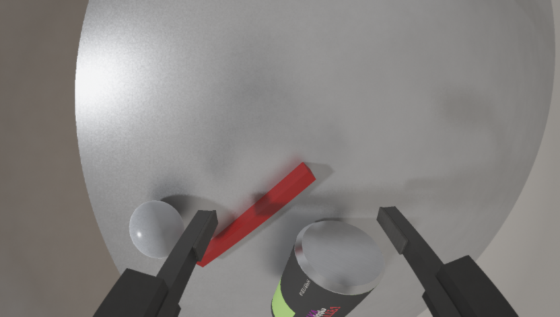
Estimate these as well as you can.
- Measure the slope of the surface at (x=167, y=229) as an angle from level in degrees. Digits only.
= 63
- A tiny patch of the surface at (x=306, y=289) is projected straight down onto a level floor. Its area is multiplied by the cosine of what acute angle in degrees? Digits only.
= 55
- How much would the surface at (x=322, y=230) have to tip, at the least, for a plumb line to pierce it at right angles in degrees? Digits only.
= 90
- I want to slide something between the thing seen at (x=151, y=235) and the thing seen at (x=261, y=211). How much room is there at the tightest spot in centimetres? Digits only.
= 2.6
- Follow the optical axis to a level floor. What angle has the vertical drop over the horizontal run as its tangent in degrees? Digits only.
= 64
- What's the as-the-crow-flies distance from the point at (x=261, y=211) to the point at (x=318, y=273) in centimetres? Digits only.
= 5.6
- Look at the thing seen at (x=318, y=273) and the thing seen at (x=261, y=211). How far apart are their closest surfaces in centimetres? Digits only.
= 2.6
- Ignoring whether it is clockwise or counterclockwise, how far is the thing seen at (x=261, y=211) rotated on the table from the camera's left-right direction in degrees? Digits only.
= 43
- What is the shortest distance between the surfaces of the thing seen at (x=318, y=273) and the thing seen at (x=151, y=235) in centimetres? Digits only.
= 7.9
